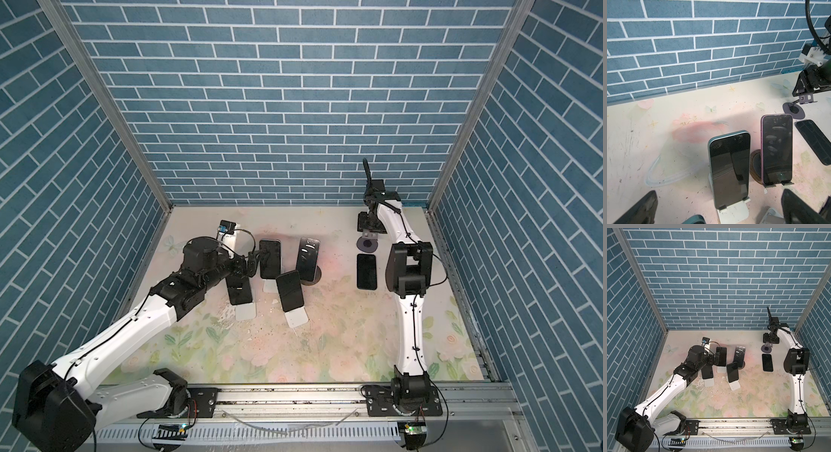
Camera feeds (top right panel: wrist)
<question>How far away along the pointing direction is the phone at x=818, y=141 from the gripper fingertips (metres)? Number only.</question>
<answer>0.265</answer>
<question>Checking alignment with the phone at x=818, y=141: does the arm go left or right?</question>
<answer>right</answer>
